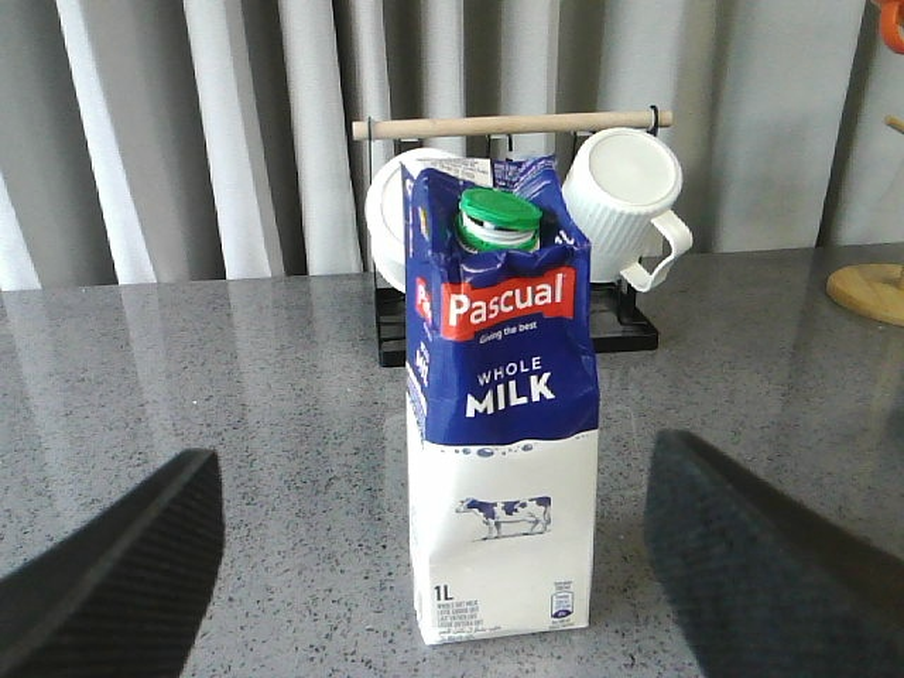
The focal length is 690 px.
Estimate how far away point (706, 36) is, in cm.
69.0
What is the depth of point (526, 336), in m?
0.25
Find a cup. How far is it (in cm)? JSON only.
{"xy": [623, 182], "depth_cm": 48.2}
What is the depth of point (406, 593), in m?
0.33
